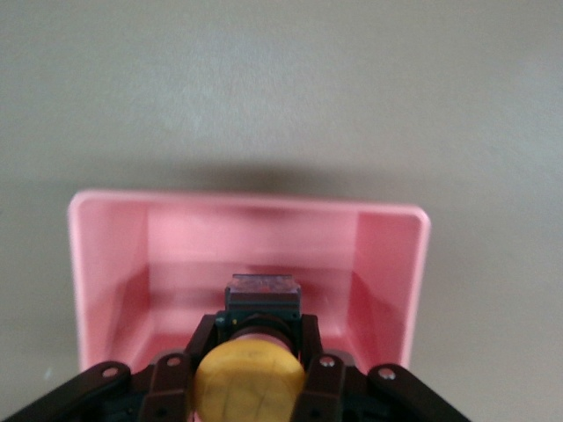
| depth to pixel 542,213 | 224 mm |
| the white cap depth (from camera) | not in frame |
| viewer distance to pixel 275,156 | 201 mm |
